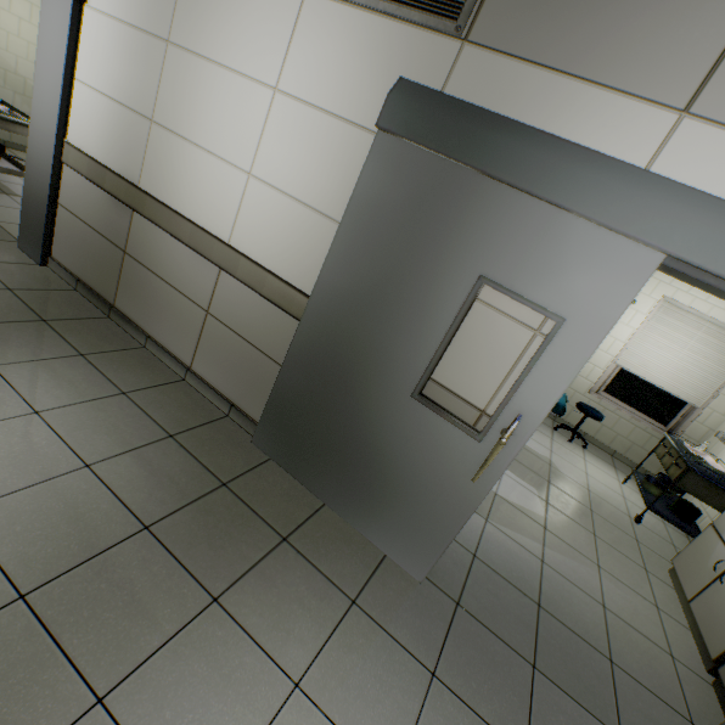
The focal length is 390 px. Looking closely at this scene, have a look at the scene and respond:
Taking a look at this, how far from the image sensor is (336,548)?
2.30 m

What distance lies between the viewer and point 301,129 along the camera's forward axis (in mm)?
2322

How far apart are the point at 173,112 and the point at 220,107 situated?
0.45 metres

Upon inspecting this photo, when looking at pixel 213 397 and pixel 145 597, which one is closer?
pixel 145 597

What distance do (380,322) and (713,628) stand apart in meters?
3.42

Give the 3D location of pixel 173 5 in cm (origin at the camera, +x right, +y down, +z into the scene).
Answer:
(-123, -233, 261)

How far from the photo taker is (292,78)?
230cm

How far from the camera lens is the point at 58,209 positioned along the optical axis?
3531 mm

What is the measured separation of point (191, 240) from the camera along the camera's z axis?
279 centimetres

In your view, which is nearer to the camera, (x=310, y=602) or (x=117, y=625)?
(x=117, y=625)

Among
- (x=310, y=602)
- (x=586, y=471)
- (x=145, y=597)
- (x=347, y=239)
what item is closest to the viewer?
(x=145, y=597)

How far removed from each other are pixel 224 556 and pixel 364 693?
89cm

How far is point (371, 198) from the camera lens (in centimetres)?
210

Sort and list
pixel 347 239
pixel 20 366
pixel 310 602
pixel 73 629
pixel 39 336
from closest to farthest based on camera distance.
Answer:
1. pixel 73 629
2. pixel 310 602
3. pixel 347 239
4. pixel 20 366
5. pixel 39 336

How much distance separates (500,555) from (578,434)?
3.87 meters

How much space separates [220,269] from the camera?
2769 millimetres

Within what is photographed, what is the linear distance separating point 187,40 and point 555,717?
14.8 feet

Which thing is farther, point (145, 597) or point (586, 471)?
point (586, 471)

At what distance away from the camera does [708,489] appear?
4030 mm

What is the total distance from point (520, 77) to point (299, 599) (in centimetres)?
268

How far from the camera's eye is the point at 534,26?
173 centimetres

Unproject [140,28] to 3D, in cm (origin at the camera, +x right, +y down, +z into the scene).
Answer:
(-154, -232, 277)

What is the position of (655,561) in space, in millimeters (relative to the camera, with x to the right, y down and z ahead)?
(2926, 1990, 3810)
